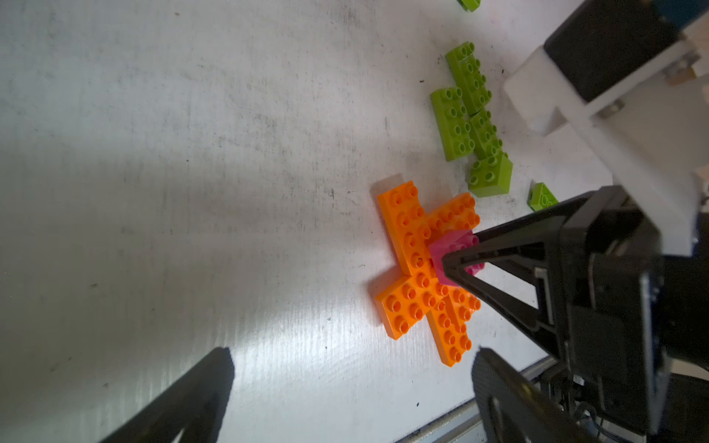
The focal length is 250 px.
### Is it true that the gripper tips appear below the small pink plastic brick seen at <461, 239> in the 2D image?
Yes.

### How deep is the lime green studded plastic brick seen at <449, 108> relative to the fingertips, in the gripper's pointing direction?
18.7 centimeters from the fingertips.

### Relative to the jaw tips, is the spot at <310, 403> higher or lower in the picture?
The spot at <310, 403> is lower in the picture.

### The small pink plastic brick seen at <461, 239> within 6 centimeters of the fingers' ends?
no

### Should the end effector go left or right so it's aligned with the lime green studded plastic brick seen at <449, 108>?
Right for the lime green studded plastic brick seen at <449, 108>.

